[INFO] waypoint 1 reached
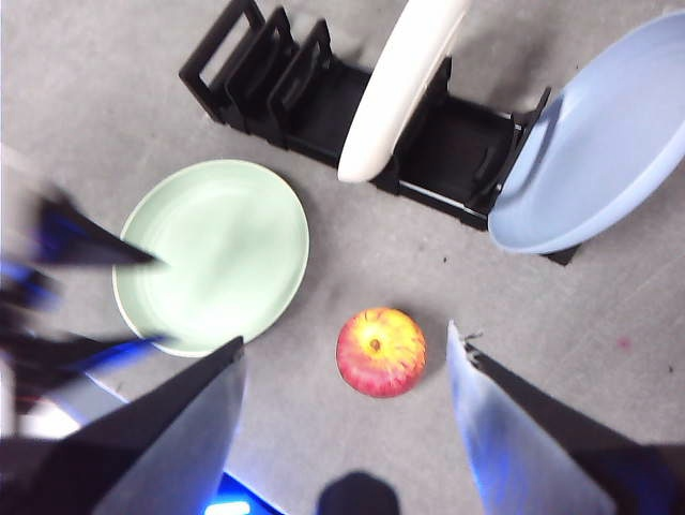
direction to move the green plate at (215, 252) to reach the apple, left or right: right
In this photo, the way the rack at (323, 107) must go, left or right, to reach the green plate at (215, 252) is left.
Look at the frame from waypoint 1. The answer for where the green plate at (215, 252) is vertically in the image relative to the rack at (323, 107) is down.
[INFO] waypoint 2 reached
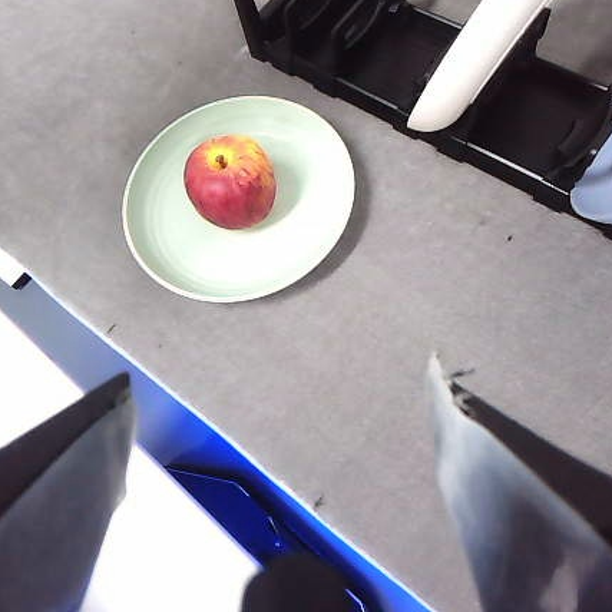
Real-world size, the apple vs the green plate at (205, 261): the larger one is the green plate.
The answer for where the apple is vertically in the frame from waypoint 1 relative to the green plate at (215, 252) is down.
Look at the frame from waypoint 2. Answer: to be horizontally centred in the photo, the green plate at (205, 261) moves right.
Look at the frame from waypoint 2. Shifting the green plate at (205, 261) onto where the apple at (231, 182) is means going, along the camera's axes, 3 centimetres right, 6 centimetres up and 5 centimetres back.
